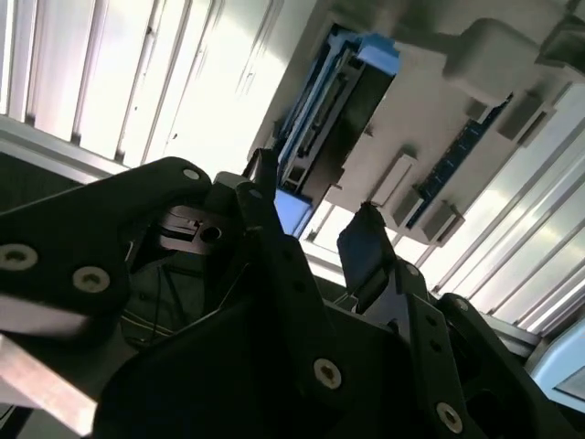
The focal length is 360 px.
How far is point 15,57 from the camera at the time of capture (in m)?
0.289

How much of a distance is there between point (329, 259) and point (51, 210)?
334 mm

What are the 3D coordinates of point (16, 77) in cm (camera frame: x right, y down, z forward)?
(-22.7, -11.7, 29.7)

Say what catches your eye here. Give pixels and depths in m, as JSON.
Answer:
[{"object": "disk", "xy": [331, 120], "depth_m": 0.159}]

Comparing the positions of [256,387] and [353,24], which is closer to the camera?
[256,387]

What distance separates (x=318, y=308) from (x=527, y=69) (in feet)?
0.497

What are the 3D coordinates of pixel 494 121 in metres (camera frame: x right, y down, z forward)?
(0.158, -0.075, 0.278)

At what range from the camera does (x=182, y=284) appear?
138.1 cm

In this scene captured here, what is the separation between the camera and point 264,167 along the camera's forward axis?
0.444ft

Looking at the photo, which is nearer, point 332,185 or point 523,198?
point 332,185

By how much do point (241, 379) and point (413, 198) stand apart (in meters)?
0.290

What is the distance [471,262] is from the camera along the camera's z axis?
389 mm

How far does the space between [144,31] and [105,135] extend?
98mm

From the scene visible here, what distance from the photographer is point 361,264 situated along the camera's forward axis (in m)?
0.135

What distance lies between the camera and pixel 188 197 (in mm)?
97

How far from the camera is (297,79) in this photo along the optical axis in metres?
0.294

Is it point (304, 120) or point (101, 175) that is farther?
point (101, 175)

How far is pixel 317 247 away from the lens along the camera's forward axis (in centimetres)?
38.2
